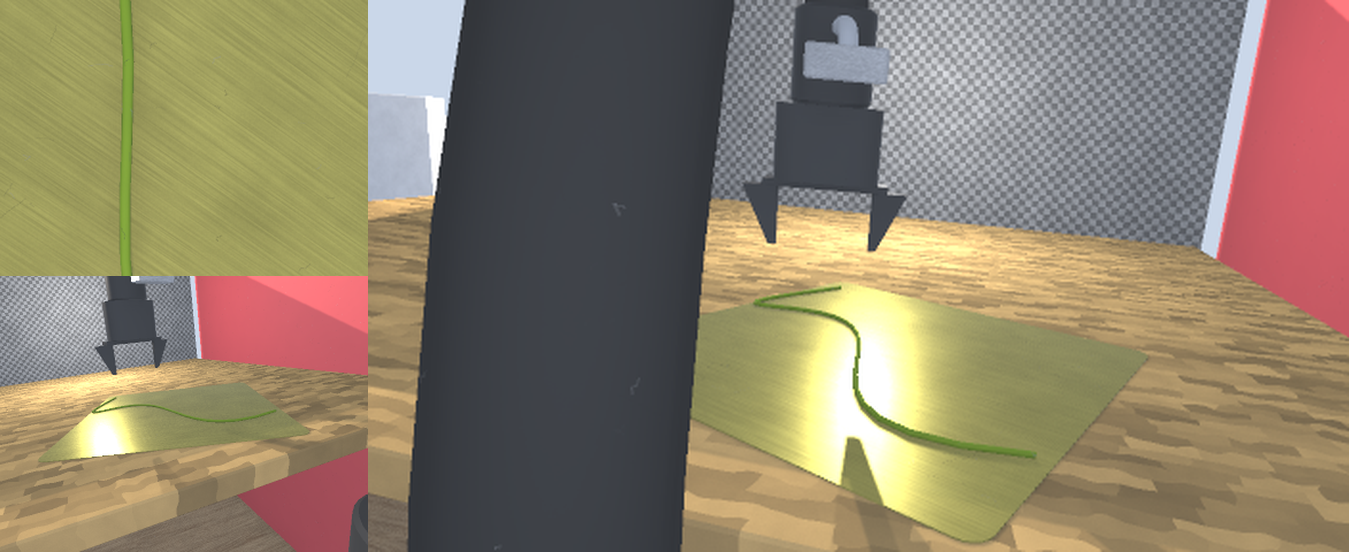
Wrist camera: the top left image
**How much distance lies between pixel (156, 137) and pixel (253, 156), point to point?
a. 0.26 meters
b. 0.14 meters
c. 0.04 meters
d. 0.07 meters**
c

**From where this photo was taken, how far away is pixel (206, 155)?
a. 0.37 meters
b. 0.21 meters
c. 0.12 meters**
b

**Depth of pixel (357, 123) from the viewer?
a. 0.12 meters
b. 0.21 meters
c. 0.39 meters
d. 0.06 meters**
b

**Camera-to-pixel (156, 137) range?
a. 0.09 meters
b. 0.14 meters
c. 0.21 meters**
c

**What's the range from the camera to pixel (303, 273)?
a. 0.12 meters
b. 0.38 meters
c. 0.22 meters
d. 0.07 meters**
c

